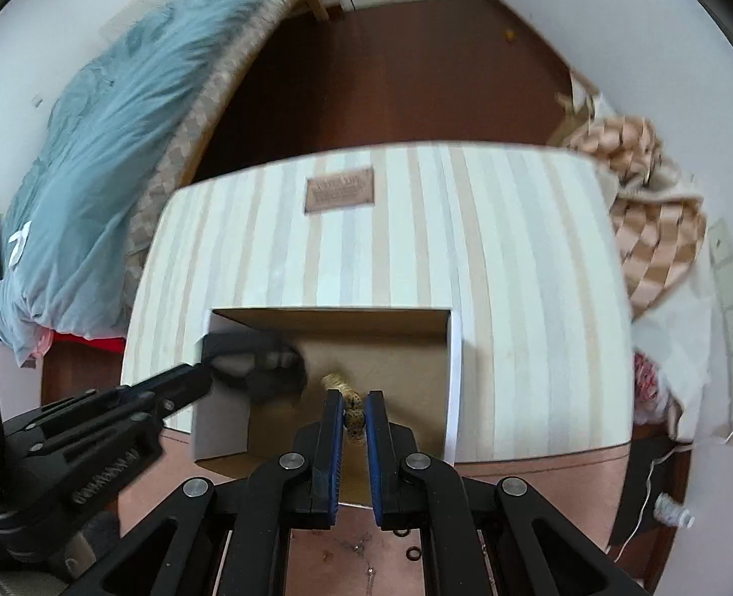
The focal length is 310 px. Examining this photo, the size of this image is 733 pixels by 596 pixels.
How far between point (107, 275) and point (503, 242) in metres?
0.50

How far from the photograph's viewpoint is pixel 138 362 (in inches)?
12.34

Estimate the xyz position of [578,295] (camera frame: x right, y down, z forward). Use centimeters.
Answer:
(17.9, -0.5, 22.0)

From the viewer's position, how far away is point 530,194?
0.26 metres

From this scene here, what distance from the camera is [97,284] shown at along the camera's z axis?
0.32m

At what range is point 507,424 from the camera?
205 millimetres

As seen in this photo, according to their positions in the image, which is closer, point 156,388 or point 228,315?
point 156,388

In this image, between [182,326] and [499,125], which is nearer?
[182,326]

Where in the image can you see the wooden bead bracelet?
(351,417)

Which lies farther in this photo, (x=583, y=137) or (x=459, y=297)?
(x=583, y=137)

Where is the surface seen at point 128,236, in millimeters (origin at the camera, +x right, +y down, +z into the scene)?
(-384, -108, 395)

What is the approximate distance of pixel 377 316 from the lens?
7.90 inches

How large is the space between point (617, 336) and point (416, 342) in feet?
0.59

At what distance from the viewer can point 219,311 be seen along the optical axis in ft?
0.71

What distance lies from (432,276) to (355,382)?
10.6cm

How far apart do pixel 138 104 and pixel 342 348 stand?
583mm

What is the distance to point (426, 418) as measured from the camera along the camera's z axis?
0.718ft

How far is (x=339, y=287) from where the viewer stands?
0.898ft

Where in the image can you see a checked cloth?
(650, 239)

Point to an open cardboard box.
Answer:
[450,381]
